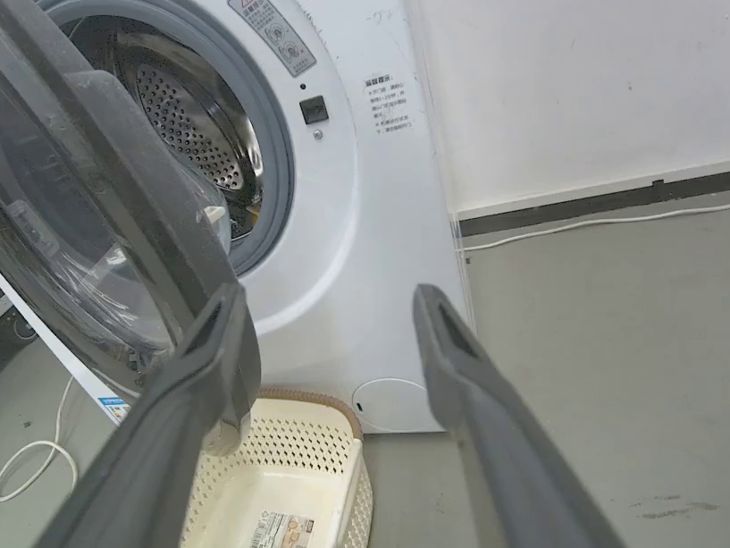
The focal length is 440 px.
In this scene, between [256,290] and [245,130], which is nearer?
[245,130]

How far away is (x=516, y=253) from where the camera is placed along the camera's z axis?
0.948m

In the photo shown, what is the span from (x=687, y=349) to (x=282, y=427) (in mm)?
584

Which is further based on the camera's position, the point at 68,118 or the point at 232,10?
the point at 232,10

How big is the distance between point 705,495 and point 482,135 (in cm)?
67.5

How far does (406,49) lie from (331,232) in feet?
0.626

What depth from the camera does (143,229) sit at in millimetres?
191

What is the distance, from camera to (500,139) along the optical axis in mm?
910

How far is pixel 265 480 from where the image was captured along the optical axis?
64.5 cm

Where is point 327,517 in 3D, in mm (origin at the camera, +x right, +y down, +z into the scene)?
(-51, 322, 577)

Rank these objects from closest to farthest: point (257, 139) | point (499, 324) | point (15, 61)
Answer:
point (15, 61) < point (257, 139) < point (499, 324)

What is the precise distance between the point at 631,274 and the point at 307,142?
0.666 meters

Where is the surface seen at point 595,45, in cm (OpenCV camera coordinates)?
(40.2, -40.2, 80.0)

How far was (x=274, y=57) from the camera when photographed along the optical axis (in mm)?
370

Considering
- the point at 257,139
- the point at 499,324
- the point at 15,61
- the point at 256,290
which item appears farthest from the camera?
the point at 499,324

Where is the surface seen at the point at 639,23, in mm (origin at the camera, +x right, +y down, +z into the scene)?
(464, -425, 773)

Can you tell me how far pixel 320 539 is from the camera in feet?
1.810

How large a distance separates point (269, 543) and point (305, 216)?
434 millimetres

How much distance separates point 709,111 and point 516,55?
0.366 m

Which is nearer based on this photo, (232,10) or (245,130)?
(232,10)

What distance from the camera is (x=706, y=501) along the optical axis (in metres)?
0.501

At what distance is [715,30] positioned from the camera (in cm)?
76.9

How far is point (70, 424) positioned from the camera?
871mm
